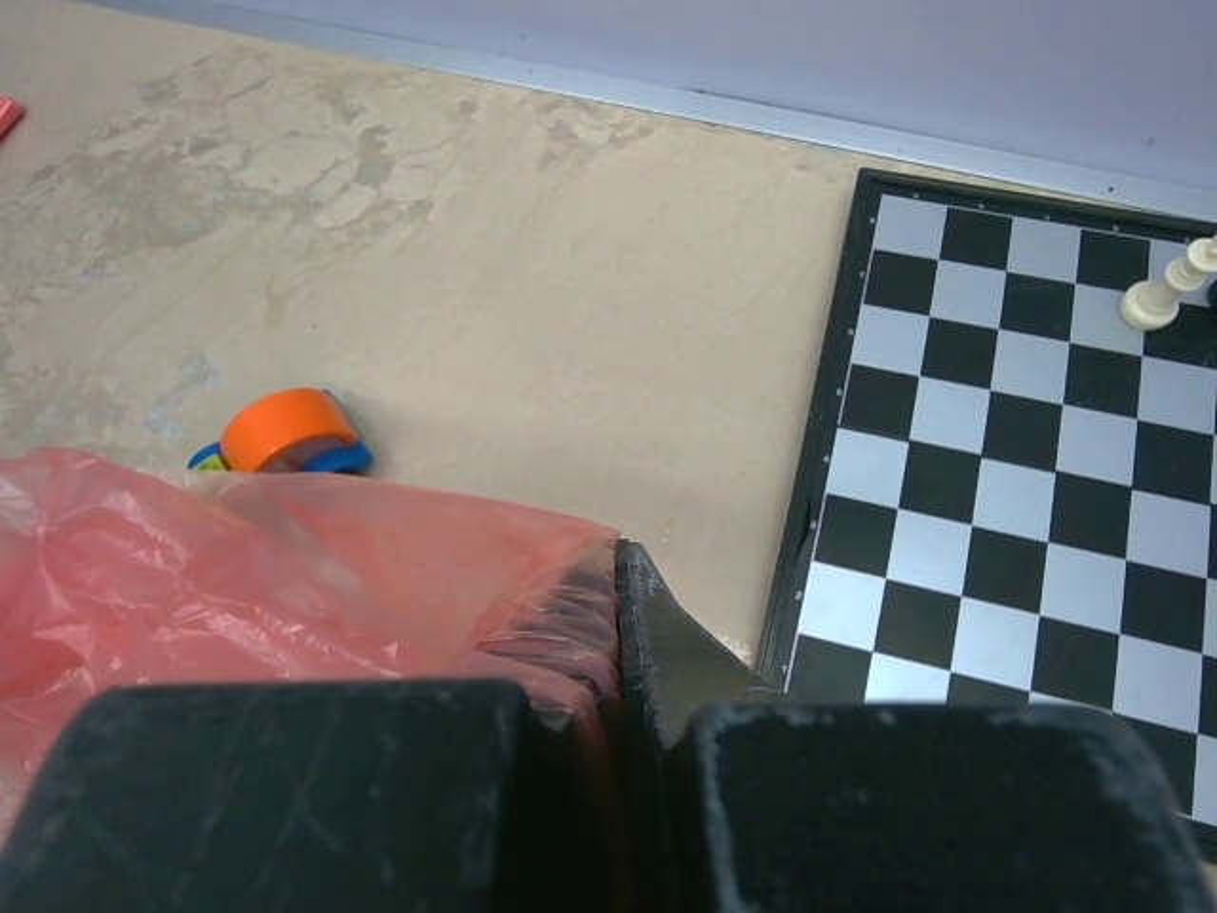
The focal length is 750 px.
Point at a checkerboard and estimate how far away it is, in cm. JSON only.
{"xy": [1003, 508], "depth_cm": 36.4}
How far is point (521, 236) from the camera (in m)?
0.46
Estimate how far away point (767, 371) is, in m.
0.42
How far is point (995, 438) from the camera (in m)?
0.38
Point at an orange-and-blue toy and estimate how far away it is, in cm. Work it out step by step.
Location: (297, 428)
Opposite edges: (280, 471), (281, 391)
Apparent size = √((281 - 280)² + (471 - 391)²) = 80 px
True size ≈ 4.1 cm
Depth = focal length · true size / apparent size = 750 · 4.1 / 80 = 38.4 cm
